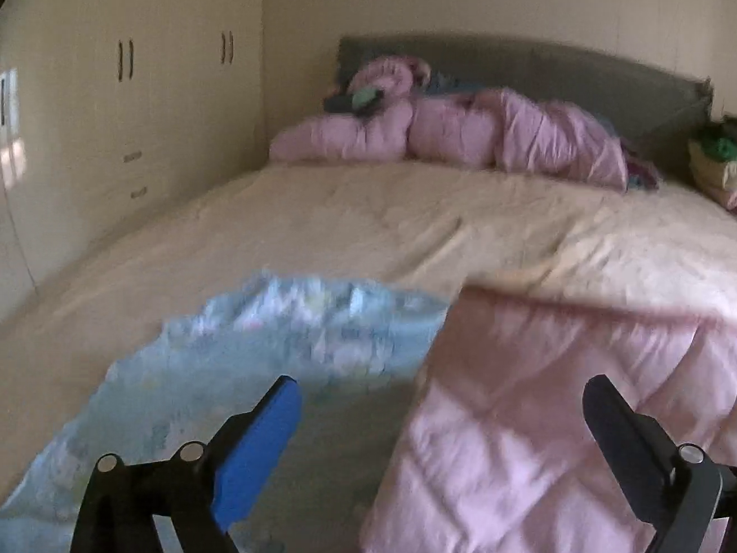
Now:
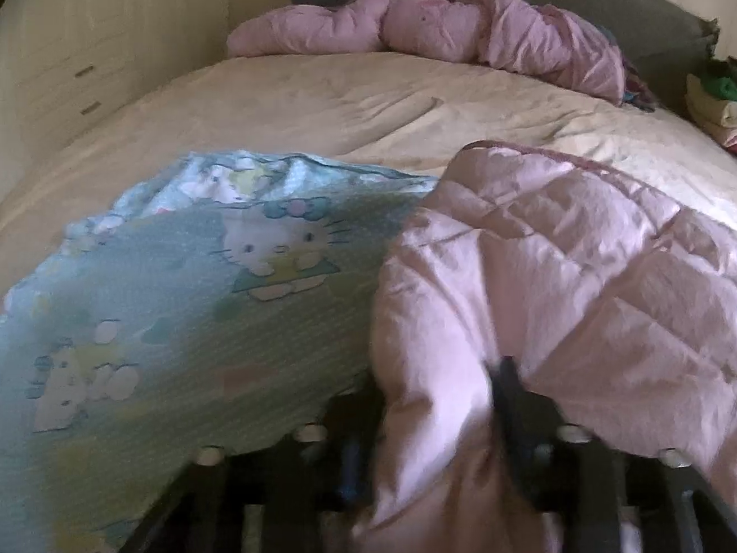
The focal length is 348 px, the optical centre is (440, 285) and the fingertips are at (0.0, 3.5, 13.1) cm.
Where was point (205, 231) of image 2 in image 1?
[296, 344]
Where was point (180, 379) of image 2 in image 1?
[295, 444]
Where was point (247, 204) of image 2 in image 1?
[323, 323]
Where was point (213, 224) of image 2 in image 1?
[302, 339]
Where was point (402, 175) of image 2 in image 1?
[436, 302]
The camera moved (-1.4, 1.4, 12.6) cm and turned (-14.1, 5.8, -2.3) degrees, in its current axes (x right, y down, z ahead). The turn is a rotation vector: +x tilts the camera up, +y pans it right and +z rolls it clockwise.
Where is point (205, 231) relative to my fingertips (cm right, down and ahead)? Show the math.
In image 1: (296, 344)
Lens distortion: too large to triangulate
Estimated depth ≈ 23.5 cm
Right of the camera ≈ -19.2 cm
Down from the camera ≈ -4.4 cm
From the fingertips = (right, down, depth) − fingertips = (-19.2, -4.4, 23.5) − (0.0, 3.5, 13.1) = (-19.2, -7.9, 10.4) cm
Would closing now pinch that exact spot? no
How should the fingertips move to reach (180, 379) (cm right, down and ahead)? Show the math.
In image 1: (295, 444)
Lens distortion: too large to triangulate
Estimated depth ≈ 15.7 cm
Right of the camera ≈ -15.3 cm
Down from the camera ≈ 5.5 cm
From the fingertips = (right, down, depth) − fingertips = (-15.3, 5.5, 15.7) − (0.0, 3.5, 13.1) = (-15.3, 2.0, 2.6) cm
Would closing now pinch that exact spot? no
